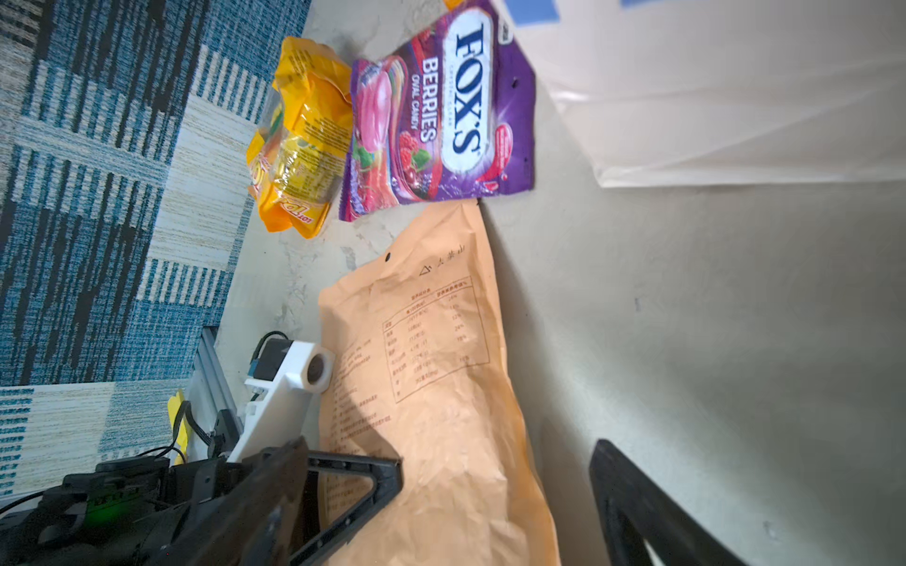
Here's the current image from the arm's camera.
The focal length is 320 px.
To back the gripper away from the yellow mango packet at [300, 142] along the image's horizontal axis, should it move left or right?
Right.
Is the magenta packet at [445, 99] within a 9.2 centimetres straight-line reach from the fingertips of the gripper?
No.
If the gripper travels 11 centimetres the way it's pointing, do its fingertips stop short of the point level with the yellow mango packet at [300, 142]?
Yes.
